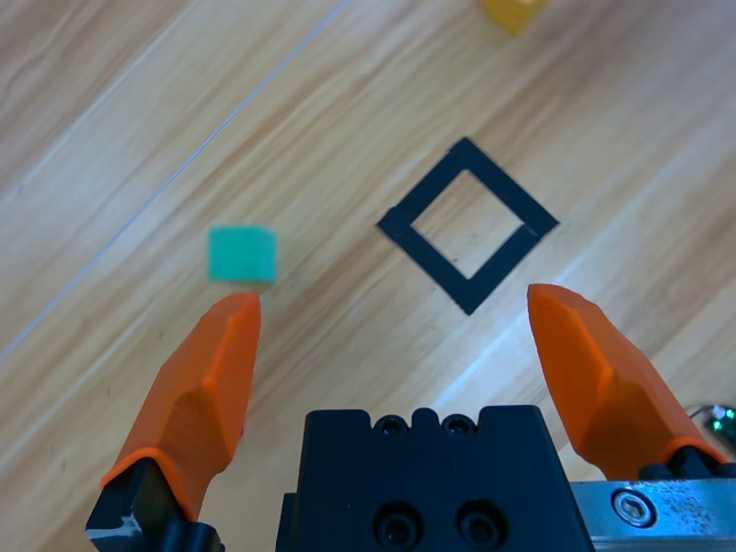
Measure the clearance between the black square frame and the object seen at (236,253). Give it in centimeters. 8 cm
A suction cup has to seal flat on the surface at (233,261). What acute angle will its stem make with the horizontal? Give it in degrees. 89 degrees
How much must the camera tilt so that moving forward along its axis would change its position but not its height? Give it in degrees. 83 degrees
